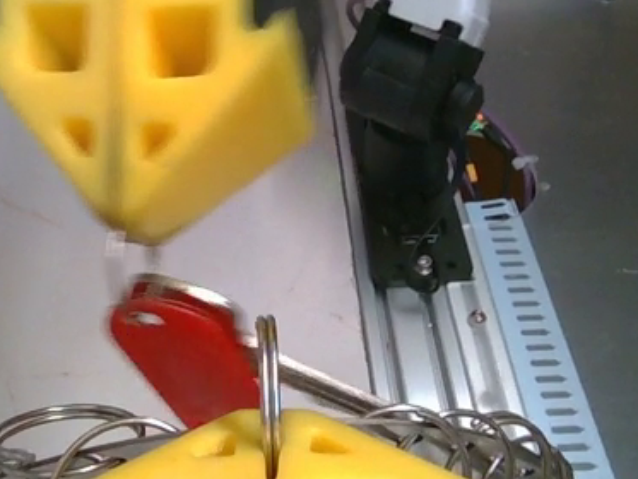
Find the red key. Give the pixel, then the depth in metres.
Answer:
(180, 349), 0.114 metres

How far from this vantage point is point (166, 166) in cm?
9.4

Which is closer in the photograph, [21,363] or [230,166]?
[230,166]

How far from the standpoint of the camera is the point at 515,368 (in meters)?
0.441

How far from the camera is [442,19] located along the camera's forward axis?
1.322 ft

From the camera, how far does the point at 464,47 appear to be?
40.3 centimetres

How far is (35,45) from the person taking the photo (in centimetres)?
9.7

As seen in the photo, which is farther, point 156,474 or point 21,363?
point 21,363

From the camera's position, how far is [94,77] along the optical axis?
0.310 ft

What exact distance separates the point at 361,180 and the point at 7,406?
11.44 inches

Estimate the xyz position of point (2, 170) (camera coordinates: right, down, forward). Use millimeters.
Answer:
(-260, -57, 530)

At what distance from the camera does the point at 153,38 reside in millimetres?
95

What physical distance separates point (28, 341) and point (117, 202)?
0.388m

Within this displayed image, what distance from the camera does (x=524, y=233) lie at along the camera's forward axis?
50.8 centimetres

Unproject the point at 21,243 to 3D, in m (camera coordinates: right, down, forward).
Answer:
(-0.222, 0.003, 0.486)

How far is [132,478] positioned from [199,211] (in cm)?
4.5

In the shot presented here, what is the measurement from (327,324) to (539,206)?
7.64 inches

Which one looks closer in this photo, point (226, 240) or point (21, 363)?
point (21, 363)
